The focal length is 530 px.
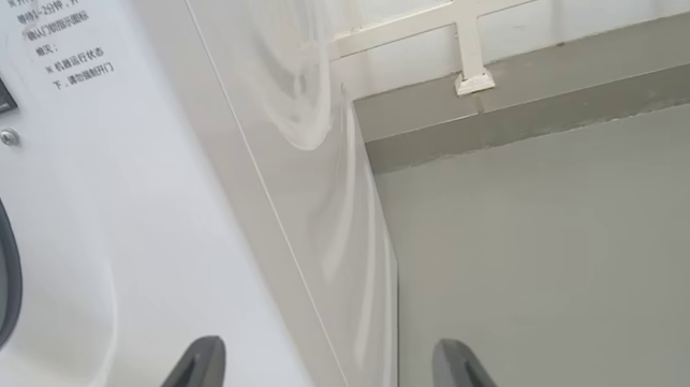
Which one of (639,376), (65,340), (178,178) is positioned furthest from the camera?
(639,376)

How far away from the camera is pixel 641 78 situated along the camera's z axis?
0.898 m

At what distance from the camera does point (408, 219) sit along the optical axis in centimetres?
87.7

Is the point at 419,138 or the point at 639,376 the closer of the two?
the point at 639,376

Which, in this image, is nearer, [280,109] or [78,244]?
[78,244]

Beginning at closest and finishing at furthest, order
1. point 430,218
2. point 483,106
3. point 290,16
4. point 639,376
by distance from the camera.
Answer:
1. point 290,16
2. point 639,376
3. point 430,218
4. point 483,106

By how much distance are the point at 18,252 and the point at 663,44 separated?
1.028 m

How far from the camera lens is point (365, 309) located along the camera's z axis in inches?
19.17

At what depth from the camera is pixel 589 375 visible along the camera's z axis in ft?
1.751

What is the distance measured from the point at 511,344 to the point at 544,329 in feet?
0.139

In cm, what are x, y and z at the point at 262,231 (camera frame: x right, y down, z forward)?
(-4.3, 2.0, 27.8)

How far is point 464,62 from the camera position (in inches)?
39.49

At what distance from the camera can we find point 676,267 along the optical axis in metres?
0.624

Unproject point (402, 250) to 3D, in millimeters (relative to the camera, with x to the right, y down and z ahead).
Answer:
(90, 88, 808)

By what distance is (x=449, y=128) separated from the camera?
0.964 meters

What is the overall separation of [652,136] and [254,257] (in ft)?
2.650

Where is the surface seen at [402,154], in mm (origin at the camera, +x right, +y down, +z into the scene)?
(108, -68, 994)

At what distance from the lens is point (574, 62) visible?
1.008 meters

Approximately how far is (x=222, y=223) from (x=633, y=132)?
835mm

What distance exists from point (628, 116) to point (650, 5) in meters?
0.232

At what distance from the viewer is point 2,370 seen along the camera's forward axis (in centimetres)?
35.2

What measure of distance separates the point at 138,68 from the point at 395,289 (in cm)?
53.2

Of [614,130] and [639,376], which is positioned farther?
[614,130]
